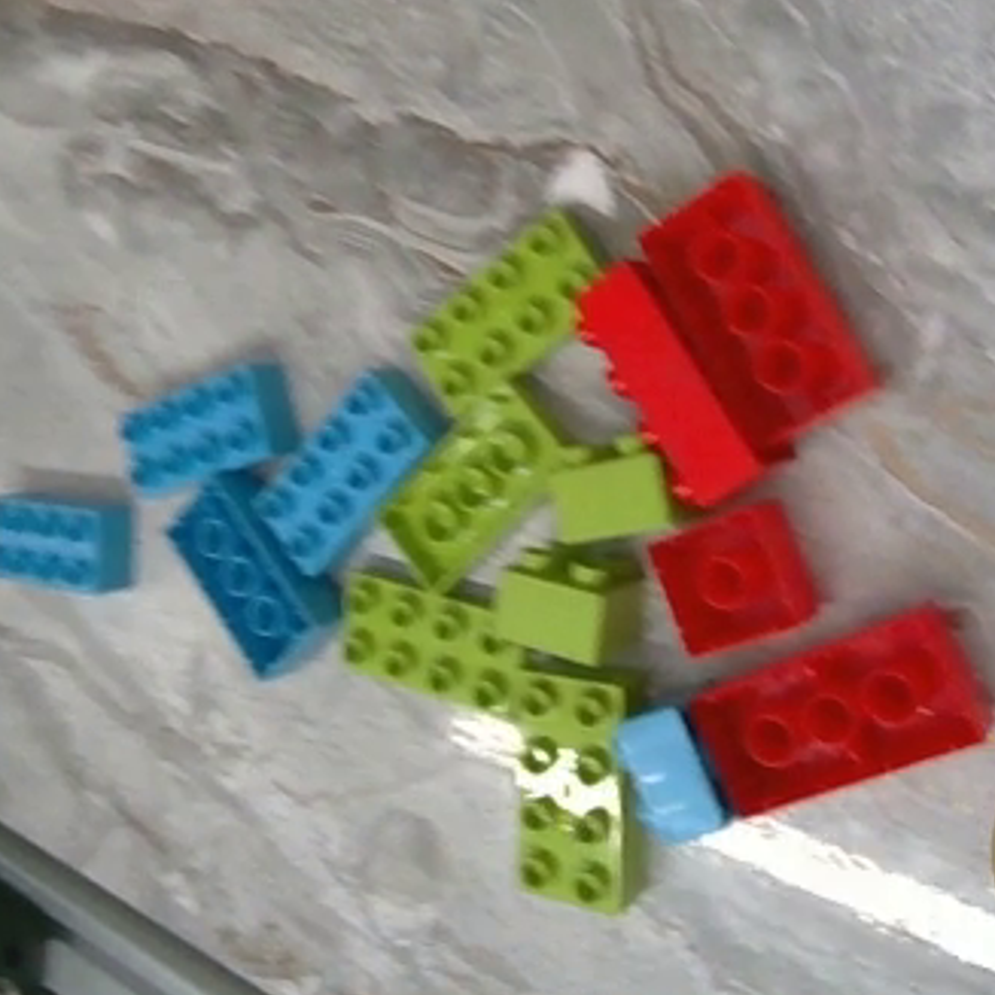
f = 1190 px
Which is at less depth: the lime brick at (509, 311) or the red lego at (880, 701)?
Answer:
The red lego.
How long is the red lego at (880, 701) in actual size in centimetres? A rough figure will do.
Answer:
Around 7 centimeters.
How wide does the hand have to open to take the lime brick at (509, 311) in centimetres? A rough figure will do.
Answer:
Around 3 centimeters.
